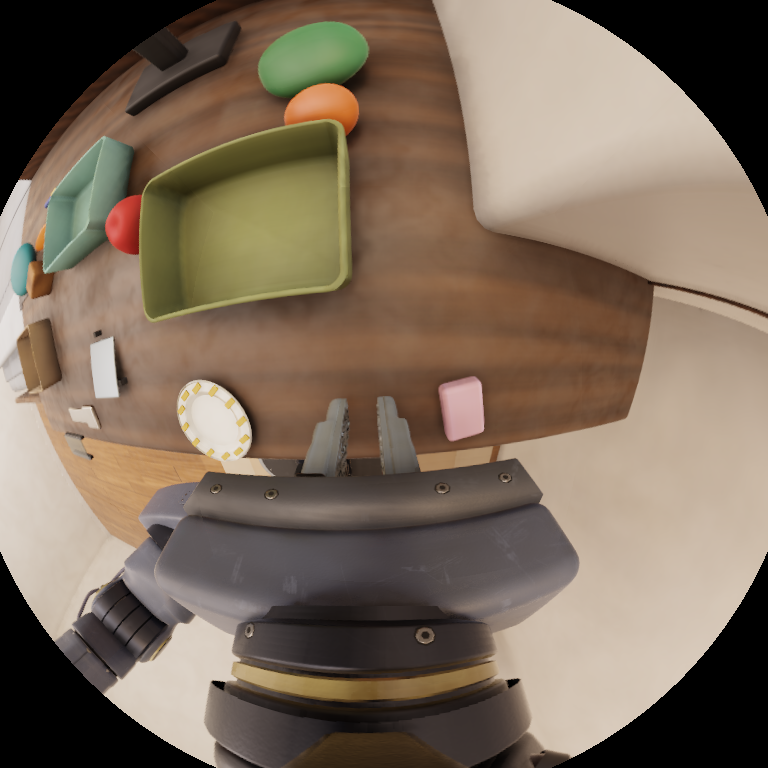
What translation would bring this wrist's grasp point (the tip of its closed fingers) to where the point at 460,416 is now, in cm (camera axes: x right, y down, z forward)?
(6.8, 0.5, 1.0)

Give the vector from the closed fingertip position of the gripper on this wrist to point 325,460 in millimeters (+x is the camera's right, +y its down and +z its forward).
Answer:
(-11, 14, -63)

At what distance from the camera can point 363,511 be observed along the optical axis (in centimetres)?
6.1

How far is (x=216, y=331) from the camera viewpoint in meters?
0.152

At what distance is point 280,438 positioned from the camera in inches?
7.39

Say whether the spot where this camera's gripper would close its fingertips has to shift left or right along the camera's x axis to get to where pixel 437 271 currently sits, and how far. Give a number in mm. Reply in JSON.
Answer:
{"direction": "right", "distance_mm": 48}

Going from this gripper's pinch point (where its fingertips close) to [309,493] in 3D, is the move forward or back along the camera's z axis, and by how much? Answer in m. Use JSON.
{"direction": "back", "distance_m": 0.096}

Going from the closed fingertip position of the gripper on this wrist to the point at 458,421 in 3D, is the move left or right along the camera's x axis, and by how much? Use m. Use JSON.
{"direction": "right", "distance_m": 0.067}

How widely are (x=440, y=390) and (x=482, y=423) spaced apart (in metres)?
0.043

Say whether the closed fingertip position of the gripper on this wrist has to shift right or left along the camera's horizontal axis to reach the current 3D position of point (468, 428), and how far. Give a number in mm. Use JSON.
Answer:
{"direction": "right", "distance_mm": 76}

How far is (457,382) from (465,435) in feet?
0.137

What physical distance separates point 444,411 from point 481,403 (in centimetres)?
2.8

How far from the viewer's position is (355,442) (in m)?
0.192

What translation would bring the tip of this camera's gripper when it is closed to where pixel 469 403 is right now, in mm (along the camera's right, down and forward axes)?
(73, -4, 7)

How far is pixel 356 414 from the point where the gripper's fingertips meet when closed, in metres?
0.022

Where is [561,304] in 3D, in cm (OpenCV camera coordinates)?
(14.0, -6.3, 15.8)

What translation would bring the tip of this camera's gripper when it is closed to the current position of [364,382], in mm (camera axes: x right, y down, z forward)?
(0, -19, 11)

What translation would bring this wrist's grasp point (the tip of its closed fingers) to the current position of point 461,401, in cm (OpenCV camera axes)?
(6.7, -0.6, 0.6)

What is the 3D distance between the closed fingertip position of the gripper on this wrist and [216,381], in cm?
11.8

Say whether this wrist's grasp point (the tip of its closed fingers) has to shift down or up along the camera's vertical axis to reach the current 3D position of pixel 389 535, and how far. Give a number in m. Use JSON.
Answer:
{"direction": "down", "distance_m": 0.018}
